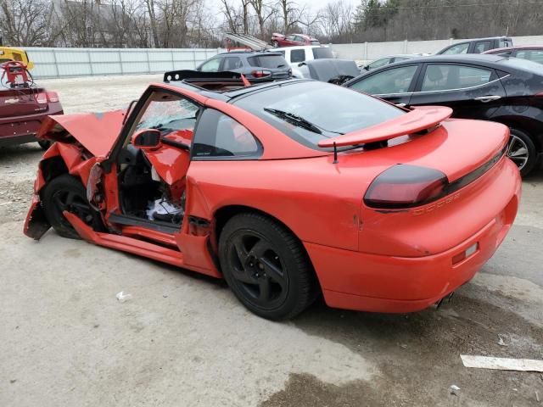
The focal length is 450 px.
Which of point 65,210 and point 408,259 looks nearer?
point 408,259

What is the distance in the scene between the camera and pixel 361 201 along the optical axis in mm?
2154

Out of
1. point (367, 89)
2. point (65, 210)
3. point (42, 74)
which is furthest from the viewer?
point (42, 74)

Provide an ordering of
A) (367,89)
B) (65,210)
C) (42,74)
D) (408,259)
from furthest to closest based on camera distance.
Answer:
(42,74)
(367,89)
(65,210)
(408,259)

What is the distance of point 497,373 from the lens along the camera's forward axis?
2283 millimetres

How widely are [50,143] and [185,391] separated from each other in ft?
23.4

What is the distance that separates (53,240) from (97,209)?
2.77 feet

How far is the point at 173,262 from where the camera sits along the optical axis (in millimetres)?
3381

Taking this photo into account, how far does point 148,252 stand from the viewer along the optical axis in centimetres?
361

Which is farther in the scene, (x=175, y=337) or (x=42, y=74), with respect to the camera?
(x=42, y=74)

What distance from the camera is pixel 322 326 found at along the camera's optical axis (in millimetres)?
2762

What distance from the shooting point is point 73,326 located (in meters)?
2.94

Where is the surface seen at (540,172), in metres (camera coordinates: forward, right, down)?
(5.70, 3.40, -0.39)

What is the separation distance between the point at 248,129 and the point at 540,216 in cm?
324

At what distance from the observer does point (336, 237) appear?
89.5 inches

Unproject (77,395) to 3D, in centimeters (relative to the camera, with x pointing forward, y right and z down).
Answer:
(234, -101, 100)

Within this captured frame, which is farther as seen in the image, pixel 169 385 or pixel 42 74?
pixel 42 74

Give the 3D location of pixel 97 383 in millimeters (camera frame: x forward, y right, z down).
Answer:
(2414, -935, 967)

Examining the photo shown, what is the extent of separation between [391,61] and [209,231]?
1326cm

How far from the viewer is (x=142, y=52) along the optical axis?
29.2 meters

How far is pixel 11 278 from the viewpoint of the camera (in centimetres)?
368

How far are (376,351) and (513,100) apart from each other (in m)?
3.91

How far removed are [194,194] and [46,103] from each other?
6065mm
